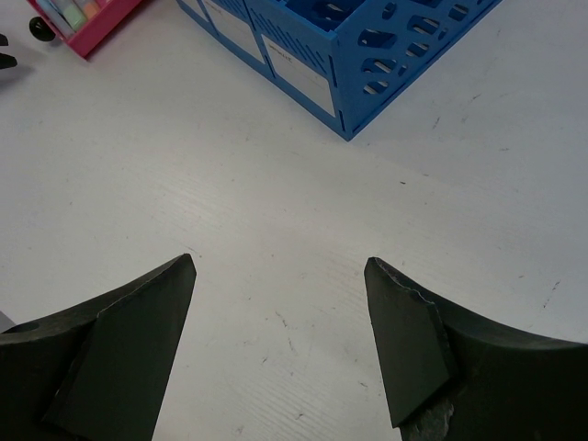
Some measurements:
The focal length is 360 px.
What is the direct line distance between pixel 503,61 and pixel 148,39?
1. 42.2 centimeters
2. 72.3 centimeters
1
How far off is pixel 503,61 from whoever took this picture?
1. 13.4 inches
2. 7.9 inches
1
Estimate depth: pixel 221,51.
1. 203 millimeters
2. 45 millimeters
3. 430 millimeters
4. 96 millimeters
3
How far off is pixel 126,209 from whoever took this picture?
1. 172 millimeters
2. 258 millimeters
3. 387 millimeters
3
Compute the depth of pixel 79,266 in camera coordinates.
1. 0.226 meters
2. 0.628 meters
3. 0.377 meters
3
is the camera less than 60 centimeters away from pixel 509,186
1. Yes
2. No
1
